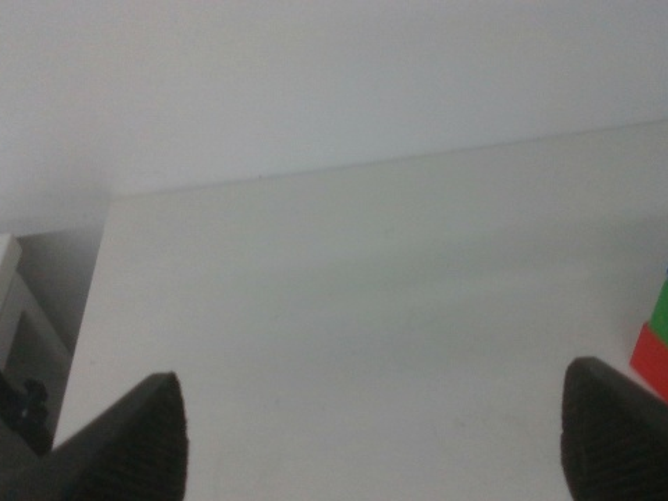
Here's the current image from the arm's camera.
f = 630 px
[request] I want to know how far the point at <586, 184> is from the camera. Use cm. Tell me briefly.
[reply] The estimated depth of the point at <586, 184> from the camera is 65.3cm.
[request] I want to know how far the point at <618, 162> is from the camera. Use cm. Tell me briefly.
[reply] The estimated depth of the point at <618, 162> from the camera is 67.3cm.
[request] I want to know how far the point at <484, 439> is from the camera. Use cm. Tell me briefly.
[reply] The estimated depth of the point at <484, 439> from the camera is 46.1cm.
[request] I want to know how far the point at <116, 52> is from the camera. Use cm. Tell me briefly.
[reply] The estimated depth of the point at <116, 52> from the camera is 60.3cm.
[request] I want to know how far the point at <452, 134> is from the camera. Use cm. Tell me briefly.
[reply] The estimated depth of the point at <452, 134> from the camera is 70.2cm.
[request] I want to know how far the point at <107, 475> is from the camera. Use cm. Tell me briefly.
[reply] The estimated depth of the point at <107, 475> from the camera is 9.0cm.
